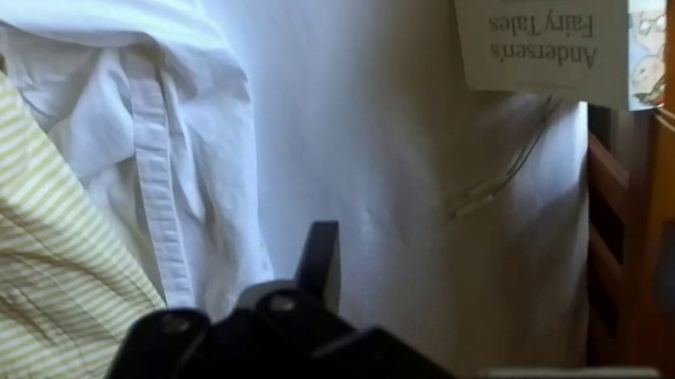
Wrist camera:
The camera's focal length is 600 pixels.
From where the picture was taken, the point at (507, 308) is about 533 millimetres away.
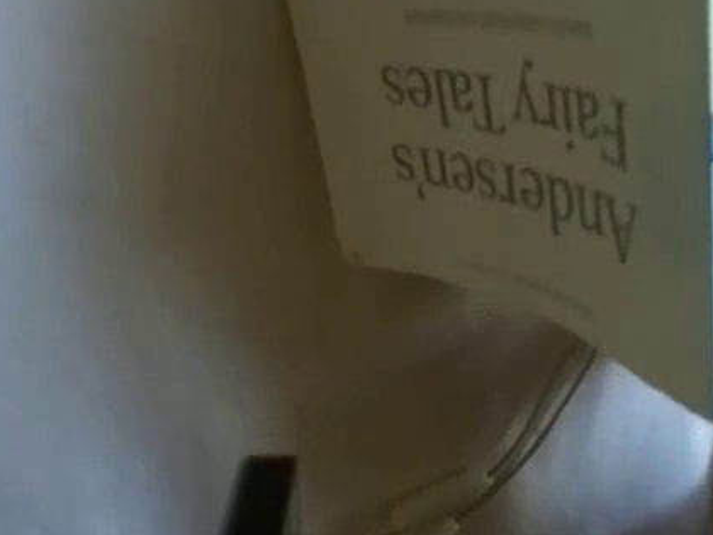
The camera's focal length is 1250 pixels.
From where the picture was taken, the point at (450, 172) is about 249 millimetres away.
